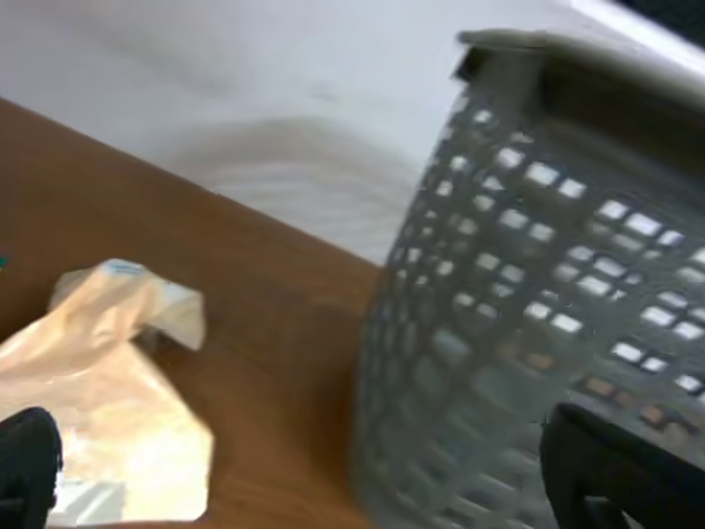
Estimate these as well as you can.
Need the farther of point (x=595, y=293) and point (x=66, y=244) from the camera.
Point (x=66, y=244) is further.
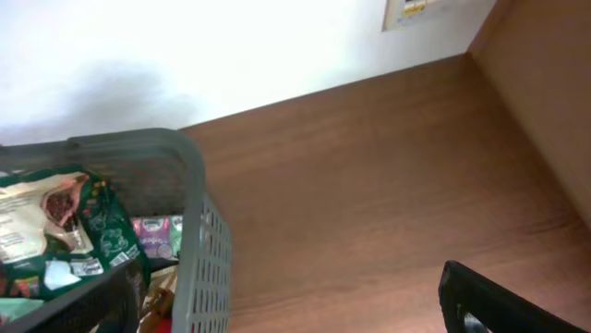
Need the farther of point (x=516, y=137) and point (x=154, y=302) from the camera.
Point (x=516, y=137) is further.
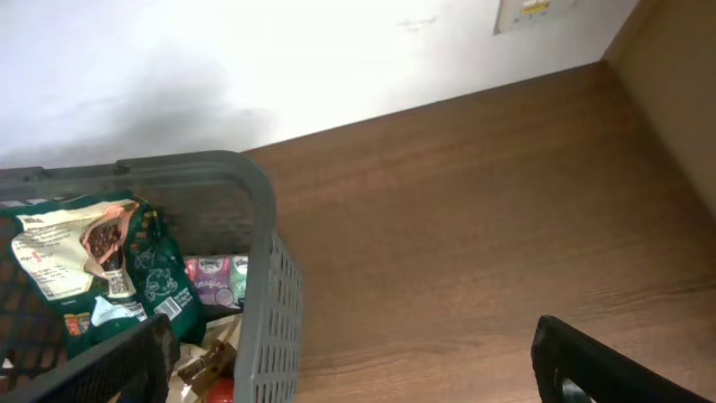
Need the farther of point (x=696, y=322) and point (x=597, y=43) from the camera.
Point (x=597, y=43) is further.
